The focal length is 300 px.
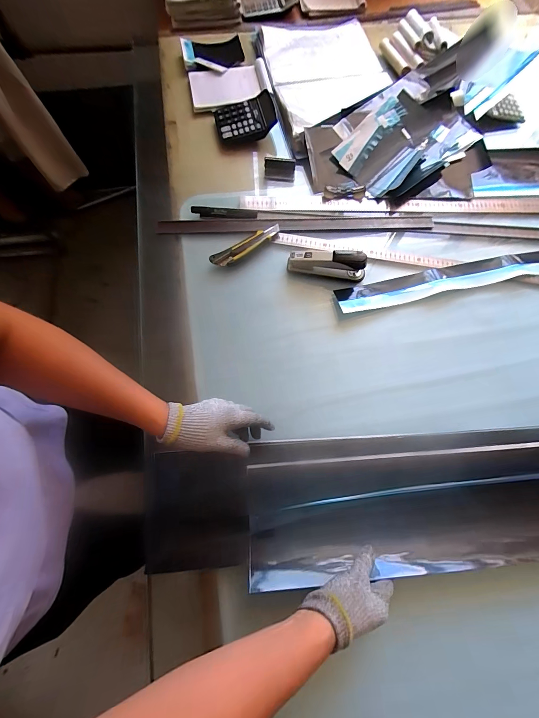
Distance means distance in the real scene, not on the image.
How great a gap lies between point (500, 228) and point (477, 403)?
1.341 feet

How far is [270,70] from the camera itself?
2.437ft

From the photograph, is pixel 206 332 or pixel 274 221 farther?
pixel 274 221

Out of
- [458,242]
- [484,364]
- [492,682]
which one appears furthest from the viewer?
[458,242]

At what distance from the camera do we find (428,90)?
2.412 ft

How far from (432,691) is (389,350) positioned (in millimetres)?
492

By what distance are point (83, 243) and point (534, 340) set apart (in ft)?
5.558

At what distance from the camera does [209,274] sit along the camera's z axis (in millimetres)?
591

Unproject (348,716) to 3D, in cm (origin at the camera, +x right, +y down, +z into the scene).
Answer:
(11.0, 49.0, 43.1)

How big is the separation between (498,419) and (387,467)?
0.762ft

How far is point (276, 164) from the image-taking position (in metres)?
0.646

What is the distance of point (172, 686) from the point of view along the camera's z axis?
12.21 inches

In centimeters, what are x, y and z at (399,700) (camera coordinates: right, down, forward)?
(18.1, 46.9, 42.8)

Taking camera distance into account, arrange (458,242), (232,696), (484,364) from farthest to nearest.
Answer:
(458,242) → (484,364) → (232,696)

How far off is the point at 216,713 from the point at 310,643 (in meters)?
0.100

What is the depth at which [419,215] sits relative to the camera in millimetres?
635

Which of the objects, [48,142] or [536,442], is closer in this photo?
[536,442]

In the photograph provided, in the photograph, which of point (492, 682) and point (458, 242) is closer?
point (492, 682)

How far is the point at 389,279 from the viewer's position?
1.943 ft

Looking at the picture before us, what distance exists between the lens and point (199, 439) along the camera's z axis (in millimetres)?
414

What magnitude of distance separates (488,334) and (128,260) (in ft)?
4.797

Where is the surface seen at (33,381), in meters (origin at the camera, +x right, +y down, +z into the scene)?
(-0.284, 0.025, 0.379)

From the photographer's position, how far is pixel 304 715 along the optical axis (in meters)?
0.440
